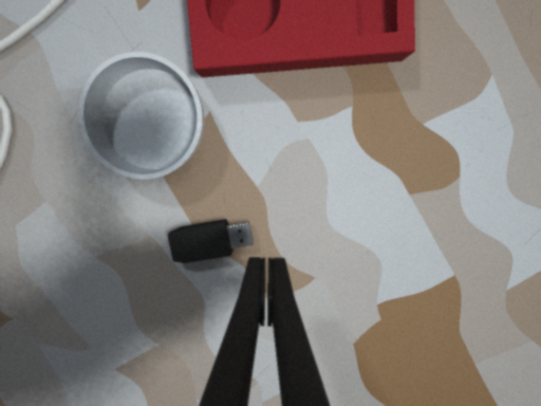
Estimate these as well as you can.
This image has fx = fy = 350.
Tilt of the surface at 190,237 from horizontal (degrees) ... 0
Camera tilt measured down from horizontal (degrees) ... 82
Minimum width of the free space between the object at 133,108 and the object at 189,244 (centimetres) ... 2.8
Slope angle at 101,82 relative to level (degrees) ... 83
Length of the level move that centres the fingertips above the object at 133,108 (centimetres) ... 8.5
